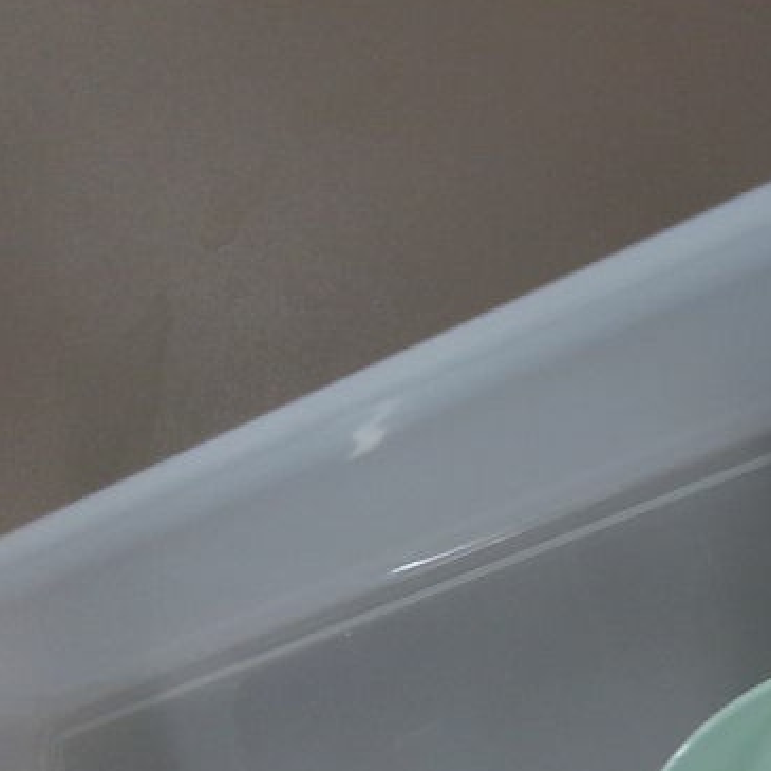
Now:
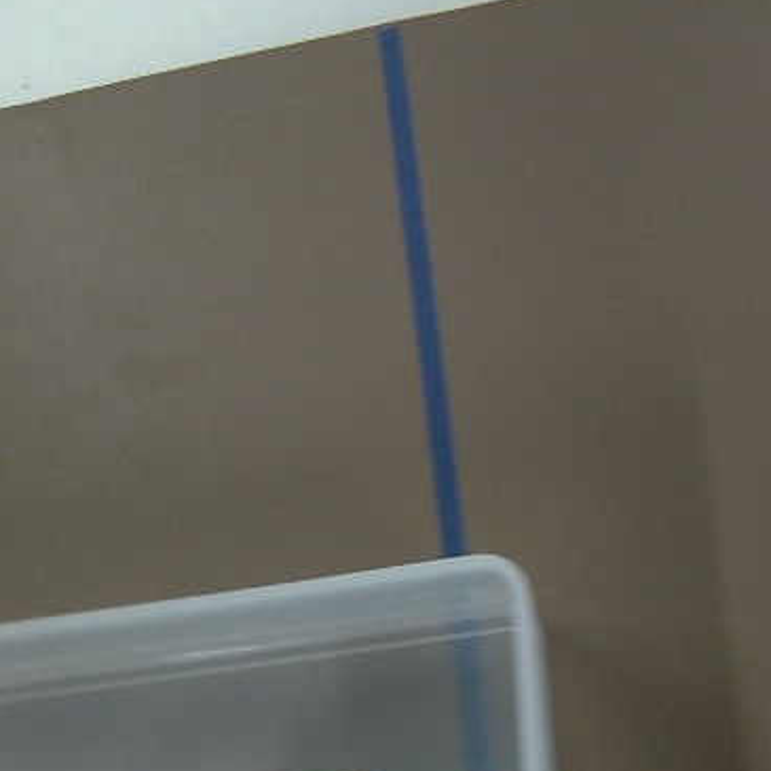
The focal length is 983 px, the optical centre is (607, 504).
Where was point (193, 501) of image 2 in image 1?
[469, 282]
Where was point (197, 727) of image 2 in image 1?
[571, 634]
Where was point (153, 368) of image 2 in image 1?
[357, 103]
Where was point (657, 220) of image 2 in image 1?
out of view
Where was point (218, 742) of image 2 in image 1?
[612, 650]
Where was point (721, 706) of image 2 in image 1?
out of view
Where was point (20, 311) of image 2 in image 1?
[153, 90]
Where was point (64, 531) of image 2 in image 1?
[291, 382]
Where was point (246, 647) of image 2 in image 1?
[616, 485]
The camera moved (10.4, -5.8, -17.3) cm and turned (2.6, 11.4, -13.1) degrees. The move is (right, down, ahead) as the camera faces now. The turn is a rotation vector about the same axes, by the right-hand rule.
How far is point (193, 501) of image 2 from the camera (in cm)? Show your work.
Match in image 1: (469, 282)
Lens distortion: small
Corrected for the turn = (469, 282) rotated by (-2.6, -11.4, 13.1) degrees = (317, 271)
Parallax in y = 271 - 501 = -230 px
Pixels from centre = 271 - 504 = -233 px
Depth = (focal length · move down - pixels from centre · move ahead) / parallax = (983 · (-5.8) - (-233) · (-17.3)) / (-230) = (-5701.4 - 4030.9) / (-230) = -9732.3 / (-230) = 42.3 cm
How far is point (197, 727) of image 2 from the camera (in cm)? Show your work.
Match in image 1: (571, 634)
Lens distortion: small
Corrected for the turn = (571, 634) rotated by (-2.6, -11.4, 13.1) degrees = (336, 649)
Parallax in x = 336 - 197 = 139 px
Pixels from centre = 336 - 607 = -271 px
Depth = (focal length · move right - pixels from centre · move ahead) / parallax = (983 · 10.4 - (-271) · (-17.3)) / 139 = (10223.2 - 4688.3) / 139 = 5534.9 / 139 = 39.8 cm
